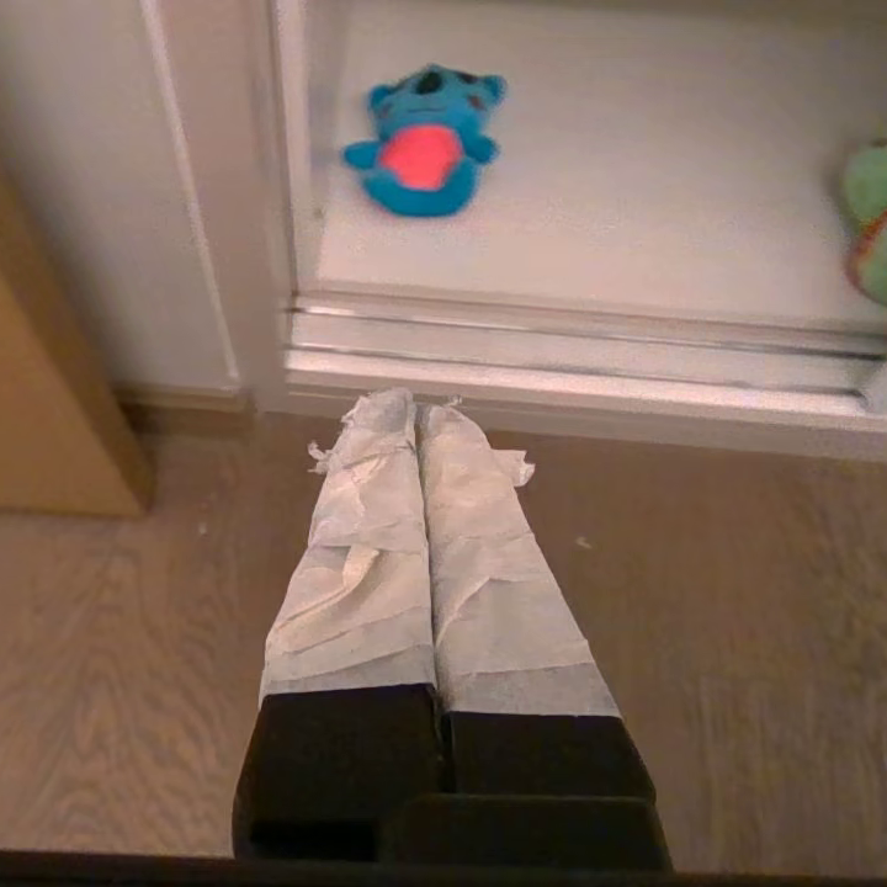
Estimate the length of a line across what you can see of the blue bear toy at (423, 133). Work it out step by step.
Real size ≈ 15.2 cm
Edges: (408, 214), (436, 65)
Size in pixels = √((436 − 408)² + (214 − 65)²) = 152 px
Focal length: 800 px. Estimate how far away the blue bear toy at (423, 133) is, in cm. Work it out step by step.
Depth = focal length × real size / size in pixels = 800 × 15.2 / 152 = 80.0 cm
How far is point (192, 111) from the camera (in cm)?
45.8
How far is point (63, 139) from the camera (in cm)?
47.3
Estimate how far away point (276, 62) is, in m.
0.53
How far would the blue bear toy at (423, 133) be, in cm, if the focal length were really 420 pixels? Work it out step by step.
Depth = focal length × real size / size in pixels = 420 × 15.2 / 152 = 42.0 cm
